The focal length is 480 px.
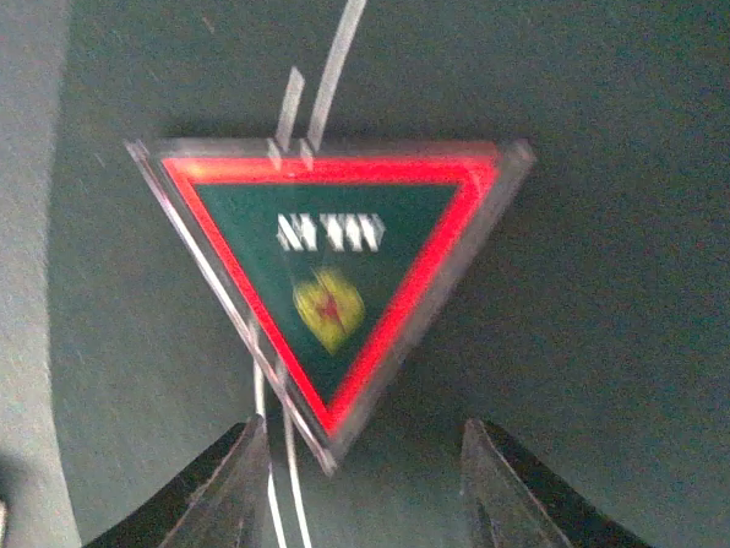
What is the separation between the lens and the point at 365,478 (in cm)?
10.1

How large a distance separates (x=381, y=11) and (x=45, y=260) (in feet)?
0.269

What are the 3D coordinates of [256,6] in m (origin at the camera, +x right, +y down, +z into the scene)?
(-0.020, -0.049, 0.087)

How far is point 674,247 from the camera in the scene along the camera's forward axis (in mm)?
92

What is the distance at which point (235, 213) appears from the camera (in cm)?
8.8

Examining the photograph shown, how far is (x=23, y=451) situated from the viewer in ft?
0.336

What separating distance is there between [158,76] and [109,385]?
2.49 inches

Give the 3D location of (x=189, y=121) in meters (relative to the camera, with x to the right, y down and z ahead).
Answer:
(-0.033, -0.029, 0.090)

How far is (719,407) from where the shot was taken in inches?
3.80

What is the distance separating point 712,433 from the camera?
98 millimetres

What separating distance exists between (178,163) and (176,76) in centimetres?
1.7

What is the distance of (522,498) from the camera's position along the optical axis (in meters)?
0.066

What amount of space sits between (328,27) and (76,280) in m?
0.070

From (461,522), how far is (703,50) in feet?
0.335

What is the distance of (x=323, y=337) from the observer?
9.1cm

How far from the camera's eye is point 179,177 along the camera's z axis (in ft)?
0.292

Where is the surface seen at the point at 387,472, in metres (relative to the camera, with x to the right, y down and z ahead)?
(0.005, 0.042, 0.100)

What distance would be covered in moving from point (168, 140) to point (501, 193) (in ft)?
0.210
